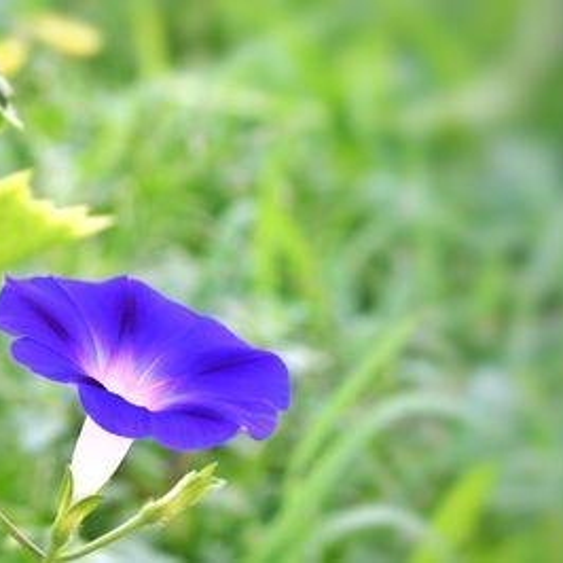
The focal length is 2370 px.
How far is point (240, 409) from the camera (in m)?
0.534
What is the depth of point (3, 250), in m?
0.658
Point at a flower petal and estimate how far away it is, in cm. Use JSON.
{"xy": [142, 360], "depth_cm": 54.9}
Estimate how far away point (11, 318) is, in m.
0.527
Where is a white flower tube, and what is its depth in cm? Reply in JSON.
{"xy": [96, 458], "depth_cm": 54.0}
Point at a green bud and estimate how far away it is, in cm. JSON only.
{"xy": [183, 496], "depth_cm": 52.7}
